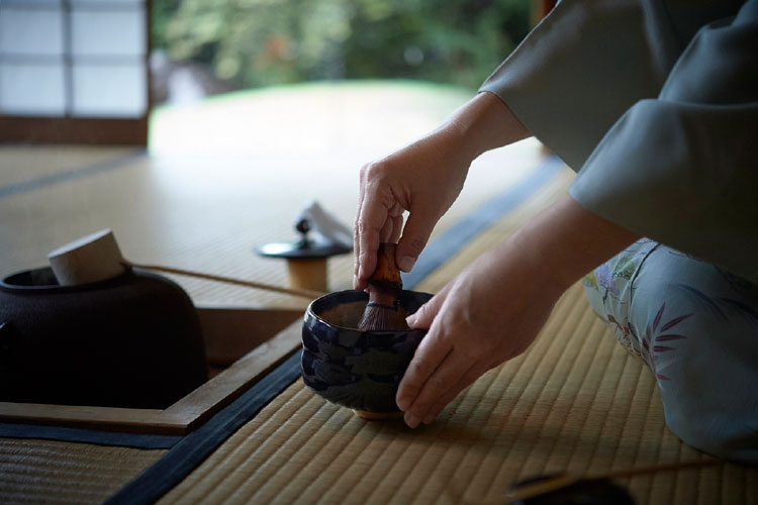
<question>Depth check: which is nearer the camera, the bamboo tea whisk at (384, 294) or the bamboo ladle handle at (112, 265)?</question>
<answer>bamboo tea whisk</answer>
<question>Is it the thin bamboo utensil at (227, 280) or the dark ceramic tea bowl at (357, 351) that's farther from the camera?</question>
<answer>thin bamboo utensil</answer>
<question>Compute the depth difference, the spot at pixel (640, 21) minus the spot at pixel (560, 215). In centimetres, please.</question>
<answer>19.5</answer>
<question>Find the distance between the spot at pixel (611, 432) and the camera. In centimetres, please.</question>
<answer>108.7</answer>
